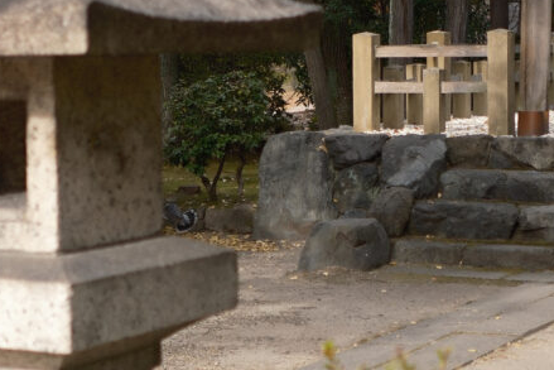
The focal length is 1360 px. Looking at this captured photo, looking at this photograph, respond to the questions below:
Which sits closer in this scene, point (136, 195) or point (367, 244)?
point (136, 195)

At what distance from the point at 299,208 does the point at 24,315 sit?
920 centimetres

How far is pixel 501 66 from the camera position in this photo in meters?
11.9

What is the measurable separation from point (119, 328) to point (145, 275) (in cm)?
15

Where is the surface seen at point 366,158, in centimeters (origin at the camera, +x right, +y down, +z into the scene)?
(79, -23, 1192)

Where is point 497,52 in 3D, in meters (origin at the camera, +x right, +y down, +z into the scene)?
(1.95, -1.17, 11.86)

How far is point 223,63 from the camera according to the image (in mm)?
21568

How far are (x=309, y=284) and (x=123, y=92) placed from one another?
6808 millimetres

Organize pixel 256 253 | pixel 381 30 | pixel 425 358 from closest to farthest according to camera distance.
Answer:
1. pixel 425 358
2. pixel 256 253
3. pixel 381 30

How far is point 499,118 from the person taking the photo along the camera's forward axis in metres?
11.9

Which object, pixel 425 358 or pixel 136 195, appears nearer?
pixel 136 195

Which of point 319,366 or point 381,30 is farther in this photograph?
point 381,30

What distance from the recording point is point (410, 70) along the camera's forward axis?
13420 millimetres

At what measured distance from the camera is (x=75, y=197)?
3.27 m

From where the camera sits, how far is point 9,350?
10.6 feet

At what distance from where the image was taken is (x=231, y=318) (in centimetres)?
901

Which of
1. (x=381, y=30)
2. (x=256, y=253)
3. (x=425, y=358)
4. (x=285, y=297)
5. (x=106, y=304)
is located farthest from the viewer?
(x=381, y=30)

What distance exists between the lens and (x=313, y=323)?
343 inches

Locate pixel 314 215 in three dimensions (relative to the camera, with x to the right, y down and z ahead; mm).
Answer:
(341, 272, 12226)

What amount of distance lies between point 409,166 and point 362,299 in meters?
2.18

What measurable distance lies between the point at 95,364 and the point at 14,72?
2.38ft

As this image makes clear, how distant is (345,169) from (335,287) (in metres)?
2.23

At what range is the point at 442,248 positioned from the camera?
1078cm
